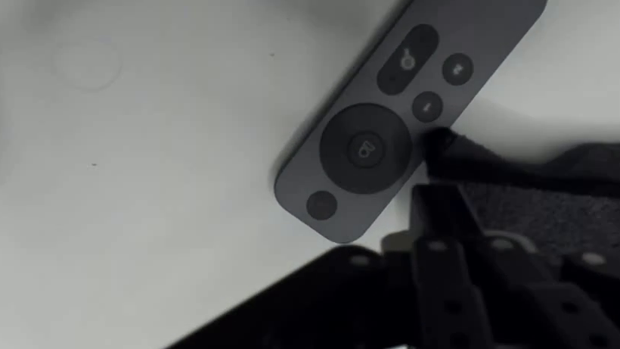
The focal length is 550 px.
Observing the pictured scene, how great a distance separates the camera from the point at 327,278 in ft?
0.37

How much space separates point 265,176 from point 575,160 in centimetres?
13.4

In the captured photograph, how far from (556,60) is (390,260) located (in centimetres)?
14.9

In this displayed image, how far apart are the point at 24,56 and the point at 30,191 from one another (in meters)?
0.06

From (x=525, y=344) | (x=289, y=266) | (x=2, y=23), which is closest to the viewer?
(x=525, y=344)

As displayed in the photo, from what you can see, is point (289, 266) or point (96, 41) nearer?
point (96, 41)

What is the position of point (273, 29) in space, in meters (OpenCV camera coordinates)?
(-0.015, -0.058, 0.221)

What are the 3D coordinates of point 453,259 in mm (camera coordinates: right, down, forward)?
(31, 18, 120)

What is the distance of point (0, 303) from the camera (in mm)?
247

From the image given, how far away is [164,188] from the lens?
0.24 metres

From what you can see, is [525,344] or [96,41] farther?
[96,41]

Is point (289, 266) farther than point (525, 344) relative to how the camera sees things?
Yes

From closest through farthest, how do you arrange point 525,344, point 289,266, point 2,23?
point 525,344
point 2,23
point 289,266

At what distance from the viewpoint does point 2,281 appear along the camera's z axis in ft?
0.80

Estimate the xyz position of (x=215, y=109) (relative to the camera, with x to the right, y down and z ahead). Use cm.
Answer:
(-3.9, -2.7, 22.9)

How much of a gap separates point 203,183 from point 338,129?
6.2 centimetres

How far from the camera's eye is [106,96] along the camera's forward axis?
22.5 cm

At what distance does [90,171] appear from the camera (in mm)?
233

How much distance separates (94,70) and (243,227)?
0.290 feet

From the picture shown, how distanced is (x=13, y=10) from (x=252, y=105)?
0.317 ft

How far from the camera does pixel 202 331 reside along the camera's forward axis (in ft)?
0.33

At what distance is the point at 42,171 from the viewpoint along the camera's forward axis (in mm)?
232

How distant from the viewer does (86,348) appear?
25.5cm
